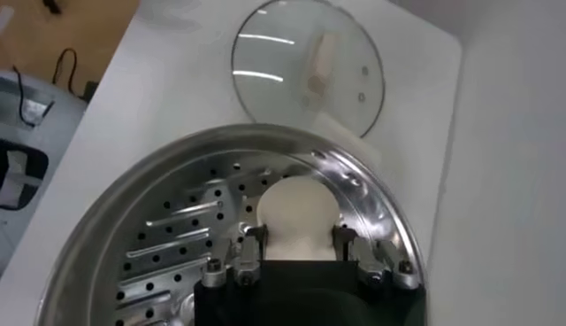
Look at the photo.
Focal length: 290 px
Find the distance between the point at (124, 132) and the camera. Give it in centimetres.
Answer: 42.4 cm
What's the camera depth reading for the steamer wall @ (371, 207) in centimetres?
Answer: 28.1 cm
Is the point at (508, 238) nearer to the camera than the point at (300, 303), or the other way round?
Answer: The point at (300, 303)
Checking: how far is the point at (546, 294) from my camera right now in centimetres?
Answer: 34.2 cm
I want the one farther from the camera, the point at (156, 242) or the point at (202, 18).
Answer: The point at (202, 18)
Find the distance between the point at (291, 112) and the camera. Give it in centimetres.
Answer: 49.3 cm
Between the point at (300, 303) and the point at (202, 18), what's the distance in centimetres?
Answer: 48.8 cm
